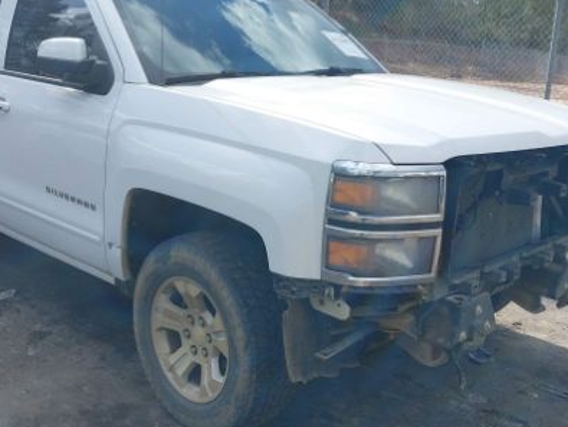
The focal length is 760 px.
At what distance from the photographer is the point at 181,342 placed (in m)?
3.47

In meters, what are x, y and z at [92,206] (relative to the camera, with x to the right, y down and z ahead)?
(-0.92, -0.03, 3.66)

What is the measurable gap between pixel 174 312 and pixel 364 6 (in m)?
15.2

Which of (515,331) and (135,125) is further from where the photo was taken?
(515,331)

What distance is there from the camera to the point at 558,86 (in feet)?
98.2

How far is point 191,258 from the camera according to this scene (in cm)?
317

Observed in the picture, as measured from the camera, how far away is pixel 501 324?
4887mm

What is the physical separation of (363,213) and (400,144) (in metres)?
0.28

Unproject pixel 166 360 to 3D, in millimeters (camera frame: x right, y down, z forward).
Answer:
(-545, 678, 3490)

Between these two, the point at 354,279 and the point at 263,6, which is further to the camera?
the point at 263,6

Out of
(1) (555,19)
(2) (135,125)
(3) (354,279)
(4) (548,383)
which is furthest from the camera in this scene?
(1) (555,19)

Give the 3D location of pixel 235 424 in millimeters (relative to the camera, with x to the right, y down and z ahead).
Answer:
(-206, 889, 3176)

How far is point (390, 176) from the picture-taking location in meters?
2.63

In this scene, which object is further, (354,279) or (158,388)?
(158,388)

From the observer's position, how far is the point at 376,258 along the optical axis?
2671 millimetres

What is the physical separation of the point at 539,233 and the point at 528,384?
94 cm

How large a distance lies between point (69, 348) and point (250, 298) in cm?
167

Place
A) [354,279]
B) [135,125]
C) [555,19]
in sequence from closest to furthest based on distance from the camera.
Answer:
[354,279] → [135,125] → [555,19]

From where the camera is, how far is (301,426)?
3.53 m

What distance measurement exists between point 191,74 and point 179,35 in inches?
12.0

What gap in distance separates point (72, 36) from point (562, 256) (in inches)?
105

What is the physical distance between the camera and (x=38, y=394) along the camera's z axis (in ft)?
12.1

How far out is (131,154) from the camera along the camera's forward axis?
337 cm
